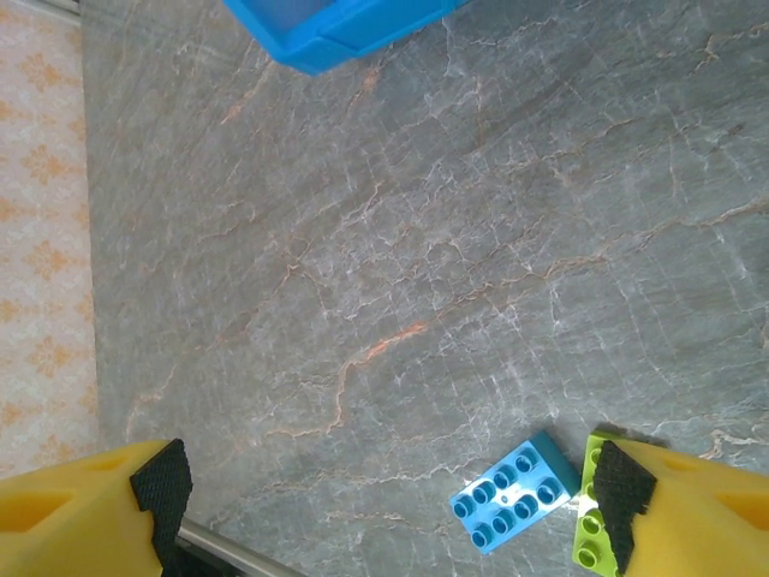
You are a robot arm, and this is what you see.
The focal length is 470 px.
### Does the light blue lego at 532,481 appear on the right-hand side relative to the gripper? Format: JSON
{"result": true}

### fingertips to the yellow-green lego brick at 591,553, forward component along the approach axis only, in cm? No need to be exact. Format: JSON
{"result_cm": 7}

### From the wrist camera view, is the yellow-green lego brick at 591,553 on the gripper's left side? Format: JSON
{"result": false}

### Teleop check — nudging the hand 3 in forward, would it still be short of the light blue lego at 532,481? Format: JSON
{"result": true}

